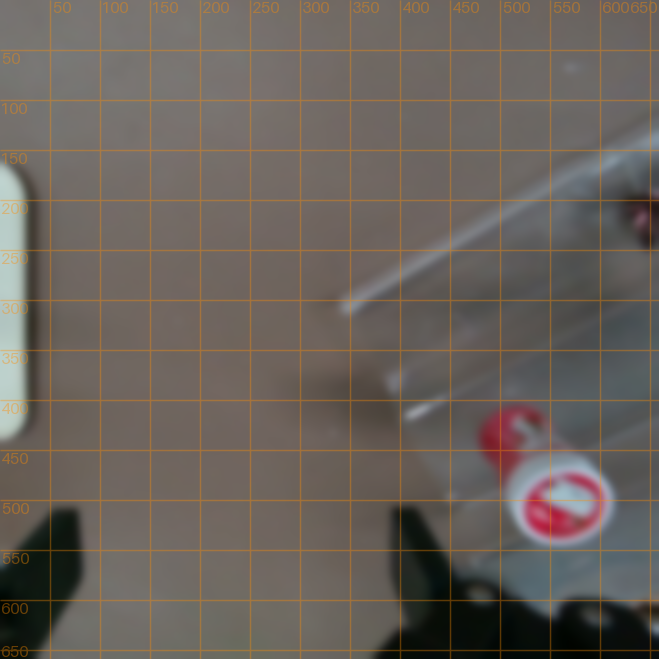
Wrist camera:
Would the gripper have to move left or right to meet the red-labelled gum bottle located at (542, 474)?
right
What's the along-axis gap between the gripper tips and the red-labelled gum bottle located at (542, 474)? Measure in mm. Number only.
139
